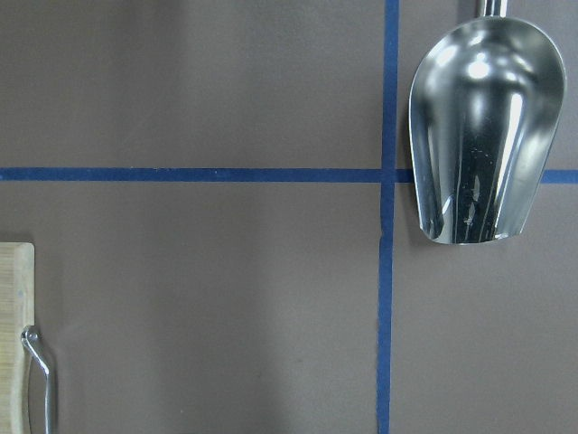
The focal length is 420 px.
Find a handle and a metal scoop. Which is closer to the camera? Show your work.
Handle: pixel (31, 334), depth ≈ 30.6 cm
Metal scoop: pixel (489, 88), depth ≈ 26.7 cm
Depths: 26.7 < 30.6
Closer: metal scoop
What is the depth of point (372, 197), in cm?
30.5
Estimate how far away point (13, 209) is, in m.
0.311
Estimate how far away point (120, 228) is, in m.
0.310
